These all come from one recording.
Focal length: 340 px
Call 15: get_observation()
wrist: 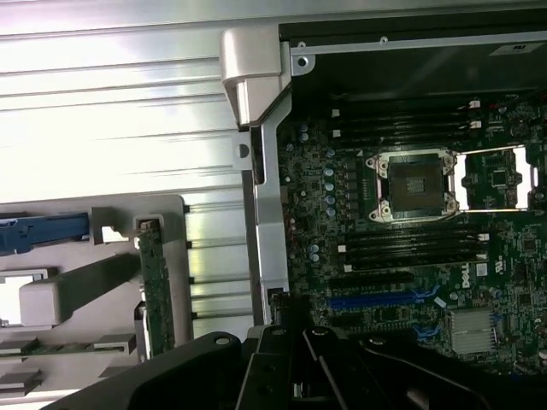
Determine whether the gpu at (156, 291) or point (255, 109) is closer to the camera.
point (255, 109)
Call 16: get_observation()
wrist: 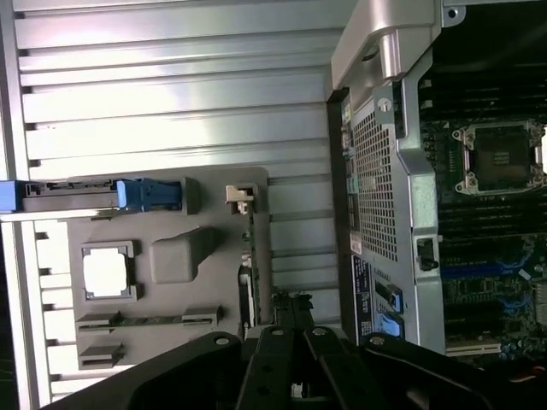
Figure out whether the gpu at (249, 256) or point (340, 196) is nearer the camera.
the gpu at (249, 256)
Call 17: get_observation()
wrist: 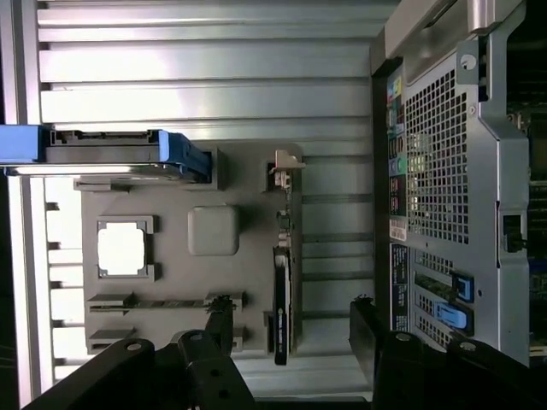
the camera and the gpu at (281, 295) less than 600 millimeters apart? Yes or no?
yes
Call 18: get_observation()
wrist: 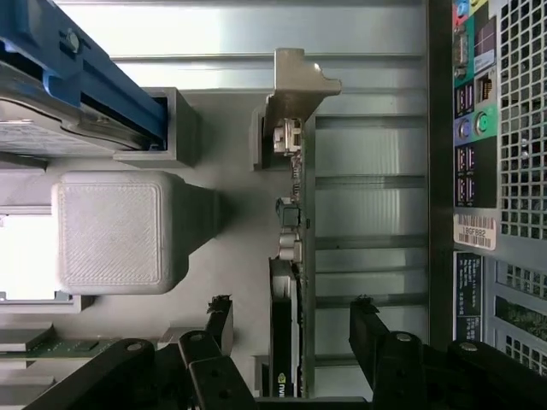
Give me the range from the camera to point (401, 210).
220 millimeters
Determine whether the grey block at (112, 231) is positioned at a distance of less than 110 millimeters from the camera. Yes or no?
yes
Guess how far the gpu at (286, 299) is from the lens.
141 millimeters
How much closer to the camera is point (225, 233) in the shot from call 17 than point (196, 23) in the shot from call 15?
165 millimeters
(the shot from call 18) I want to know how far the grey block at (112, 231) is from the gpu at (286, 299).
86 millimeters
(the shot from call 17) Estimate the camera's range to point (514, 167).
173 millimeters
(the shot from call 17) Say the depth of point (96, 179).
283 millimeters
